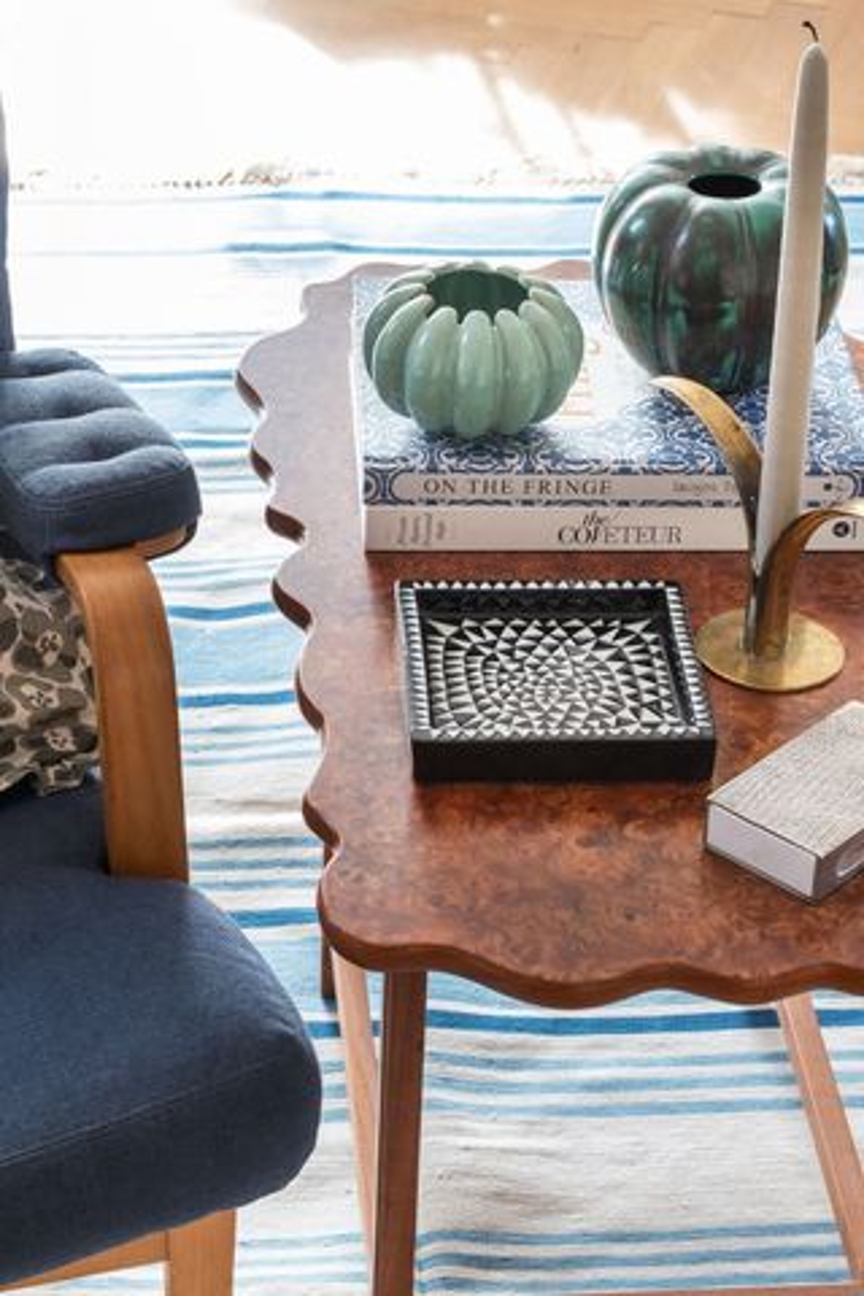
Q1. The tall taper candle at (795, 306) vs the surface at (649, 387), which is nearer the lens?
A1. The tall taper candle at (795, 306)

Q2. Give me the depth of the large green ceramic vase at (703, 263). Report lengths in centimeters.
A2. 189.3 cm

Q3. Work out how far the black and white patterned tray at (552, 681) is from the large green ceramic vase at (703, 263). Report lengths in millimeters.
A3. 294 mm

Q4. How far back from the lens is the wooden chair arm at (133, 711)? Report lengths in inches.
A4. 69.2 in

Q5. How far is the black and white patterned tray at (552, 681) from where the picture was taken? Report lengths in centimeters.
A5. 174.1 cm

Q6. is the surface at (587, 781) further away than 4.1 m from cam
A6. No

